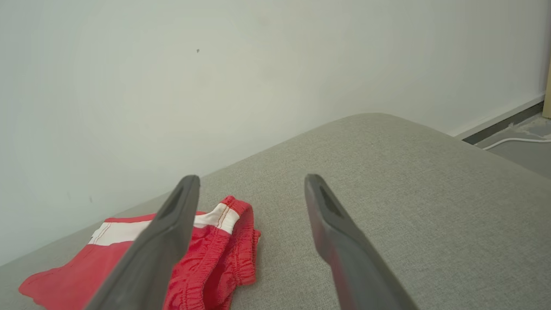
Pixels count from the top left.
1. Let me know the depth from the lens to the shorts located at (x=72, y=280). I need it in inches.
Maybe 11.0 in.
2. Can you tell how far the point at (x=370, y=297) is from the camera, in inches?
About 2.4 in from the camera.
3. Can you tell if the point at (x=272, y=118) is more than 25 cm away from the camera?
Yes.
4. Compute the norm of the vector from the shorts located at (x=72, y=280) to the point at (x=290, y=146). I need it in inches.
Looks like 13.9 in.
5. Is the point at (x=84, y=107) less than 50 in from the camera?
Yes.
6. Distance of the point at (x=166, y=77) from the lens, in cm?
Roughly 51.4 cm from the viewpoint.
